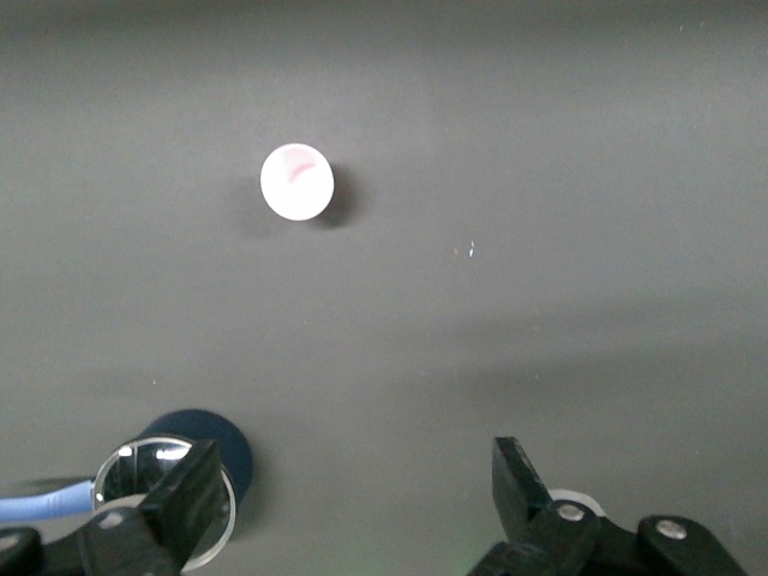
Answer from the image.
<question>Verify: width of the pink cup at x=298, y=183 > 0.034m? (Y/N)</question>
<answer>Y</answer>
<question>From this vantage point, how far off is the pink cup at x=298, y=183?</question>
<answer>about 527mm</answer>
